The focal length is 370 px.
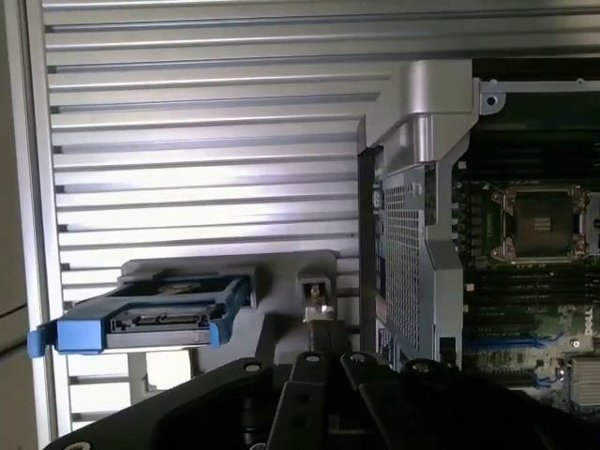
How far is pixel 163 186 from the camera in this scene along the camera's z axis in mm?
377

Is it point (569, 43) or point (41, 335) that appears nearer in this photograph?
point (41, 335)

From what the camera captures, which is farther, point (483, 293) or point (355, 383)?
point (483, 293)

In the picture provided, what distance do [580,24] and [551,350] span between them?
1.083 ft

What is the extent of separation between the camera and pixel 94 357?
38.3 centimetres

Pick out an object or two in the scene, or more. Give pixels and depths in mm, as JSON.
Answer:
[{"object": "disk", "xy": [155, 322], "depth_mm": 228}]

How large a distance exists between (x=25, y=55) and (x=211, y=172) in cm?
22.2

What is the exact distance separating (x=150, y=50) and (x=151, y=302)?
10.35 inches

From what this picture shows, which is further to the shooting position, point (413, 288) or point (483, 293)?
point (483, 293)

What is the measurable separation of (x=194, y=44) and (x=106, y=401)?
381 millimetres

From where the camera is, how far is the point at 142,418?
0.272ft

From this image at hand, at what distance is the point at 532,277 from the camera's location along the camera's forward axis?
0.36 m

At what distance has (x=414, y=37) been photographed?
371 millimetres

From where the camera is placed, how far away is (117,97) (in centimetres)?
37.3

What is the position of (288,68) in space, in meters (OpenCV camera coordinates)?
(-0.013, -0.162, 0.372)

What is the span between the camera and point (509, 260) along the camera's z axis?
0.36 metres

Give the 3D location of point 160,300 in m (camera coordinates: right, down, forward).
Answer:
(-0.098, 0.050, 0.259)

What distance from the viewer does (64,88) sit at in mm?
373
